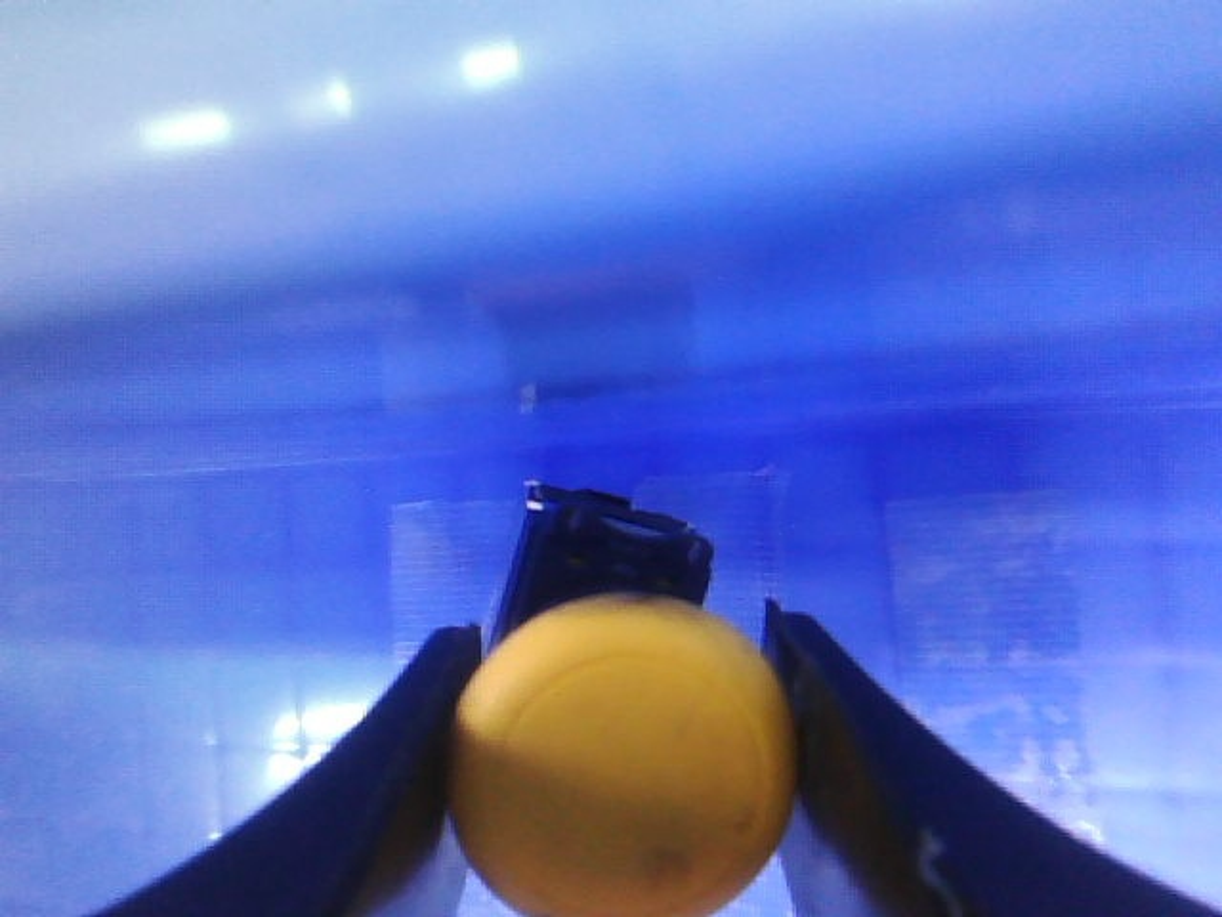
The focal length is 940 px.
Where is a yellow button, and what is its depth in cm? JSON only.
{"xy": [625, 751], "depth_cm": 9.3}
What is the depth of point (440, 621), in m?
0.20
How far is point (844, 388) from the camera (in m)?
0.17
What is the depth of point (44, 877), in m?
0.23
